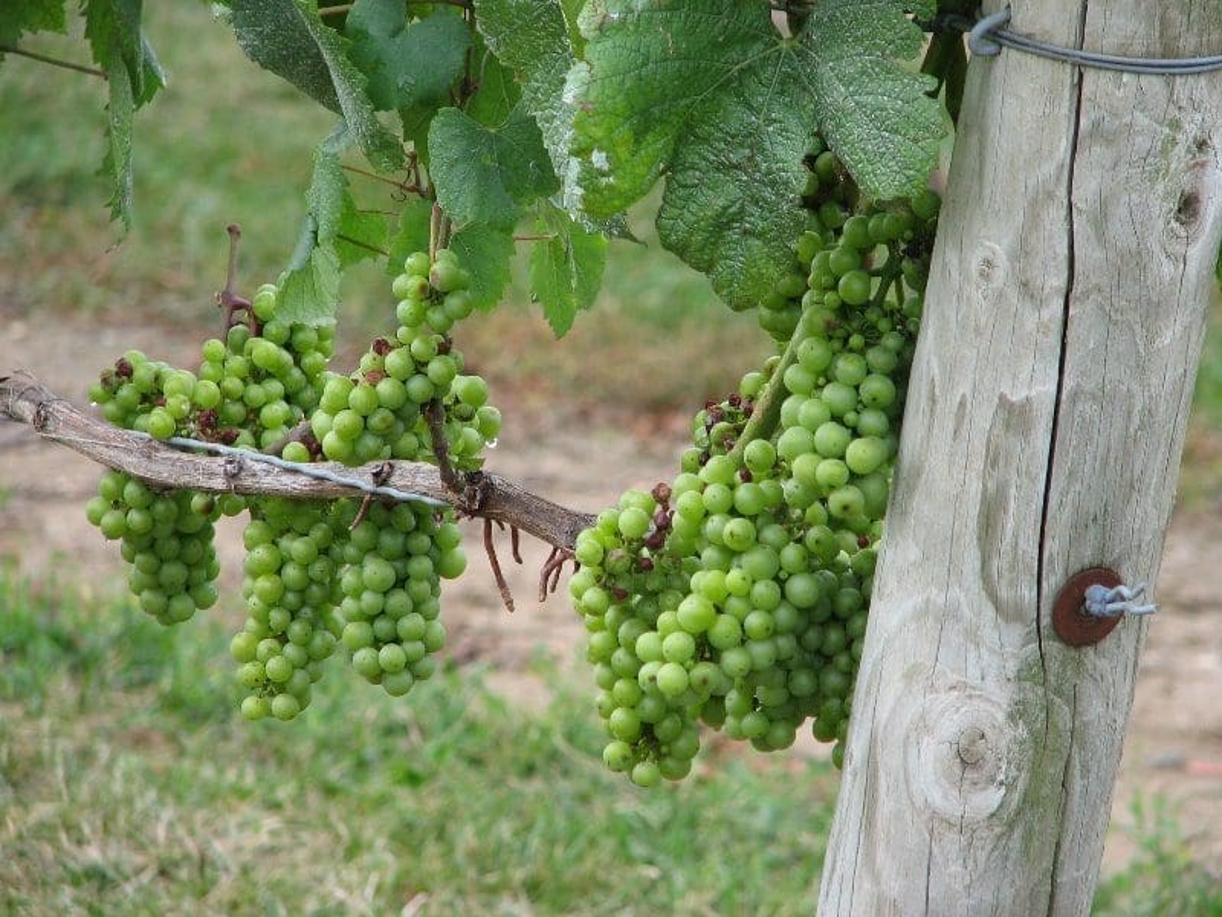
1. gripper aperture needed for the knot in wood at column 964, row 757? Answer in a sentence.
For the knot in wood at column 964, row 757, the width is 4.1 cm.
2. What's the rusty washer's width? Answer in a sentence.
To fit around the rusty washer, the fingers should spread 3.0 cm.
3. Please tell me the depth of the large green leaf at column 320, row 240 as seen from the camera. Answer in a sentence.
The range from the camera to the large green leaf at column 320, row 240 is 96.3 cm.
